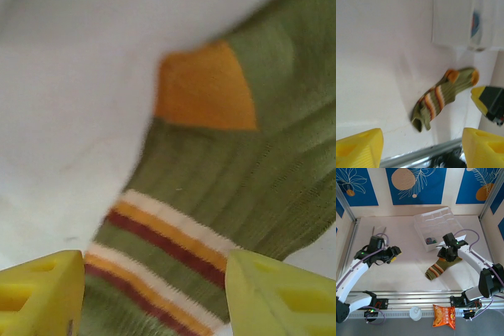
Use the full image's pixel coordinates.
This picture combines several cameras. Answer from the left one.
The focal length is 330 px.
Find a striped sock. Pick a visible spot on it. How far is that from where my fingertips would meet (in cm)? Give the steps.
Where the fingertips would meet: pixel (155, 267), depth ≈ 9.4 cm
Striped sock: pixel (270, 175), depth ≈ 15.0 cm
Forward = object depth - fingertip depth = 15.0 - 9.4 = 5.6 cm
Right of the fingertips ≈ 5.3 cm
Down from the fingertips ≈ -2.2 cm
Straight-line distance = √(forward² + right² + down²) = √(5.6² + 5.3² + (-2.2)²) = 8.0 cm
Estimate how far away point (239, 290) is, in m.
0.08
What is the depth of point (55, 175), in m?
0.20
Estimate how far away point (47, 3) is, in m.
0.17
